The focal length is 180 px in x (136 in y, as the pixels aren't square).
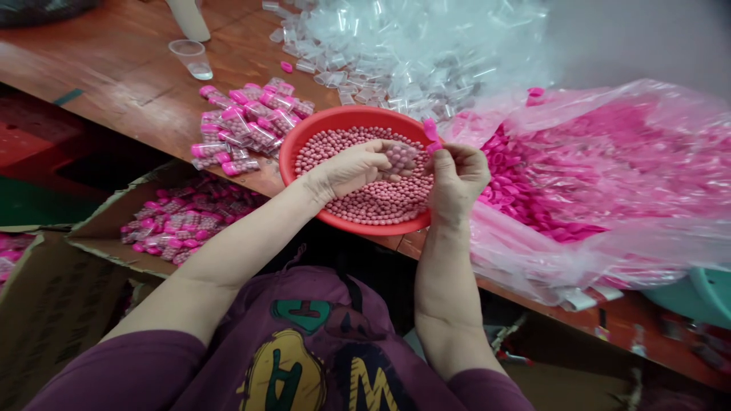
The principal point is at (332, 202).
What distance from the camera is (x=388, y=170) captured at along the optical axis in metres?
0.269

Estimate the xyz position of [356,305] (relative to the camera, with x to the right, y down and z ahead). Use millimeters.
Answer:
(43, 245, 322)

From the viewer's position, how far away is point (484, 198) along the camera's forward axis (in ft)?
1.496

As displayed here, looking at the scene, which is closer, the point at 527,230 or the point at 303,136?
the point at 303,136

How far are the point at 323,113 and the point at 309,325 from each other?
0.419 metres

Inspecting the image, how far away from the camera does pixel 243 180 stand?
1.273 ft

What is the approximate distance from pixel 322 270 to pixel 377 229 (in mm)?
229

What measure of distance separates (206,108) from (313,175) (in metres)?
0.425

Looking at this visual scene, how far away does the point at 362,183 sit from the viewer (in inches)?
10.54

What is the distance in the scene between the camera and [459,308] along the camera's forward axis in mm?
258

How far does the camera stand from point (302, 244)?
49.4cm

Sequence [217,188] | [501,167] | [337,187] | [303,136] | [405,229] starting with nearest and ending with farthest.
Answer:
[337,187]
[405,229]
[303,136]
[501,167]
[217,188]

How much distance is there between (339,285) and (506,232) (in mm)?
392

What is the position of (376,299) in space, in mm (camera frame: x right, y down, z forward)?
(99, 286, 400)

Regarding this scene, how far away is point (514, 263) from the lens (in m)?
0.355

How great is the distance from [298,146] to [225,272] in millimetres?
281

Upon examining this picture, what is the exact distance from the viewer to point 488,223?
410mm

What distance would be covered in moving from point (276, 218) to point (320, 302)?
0.593 feet

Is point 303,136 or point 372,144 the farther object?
point 303,136

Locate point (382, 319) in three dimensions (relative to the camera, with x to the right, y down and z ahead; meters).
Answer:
(0.097, 0.297, 0.344)

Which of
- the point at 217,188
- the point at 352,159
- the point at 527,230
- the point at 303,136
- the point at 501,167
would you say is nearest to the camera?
the point at 352,159

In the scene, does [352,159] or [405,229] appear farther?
[405,229]

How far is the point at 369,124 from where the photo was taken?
0.385 meters
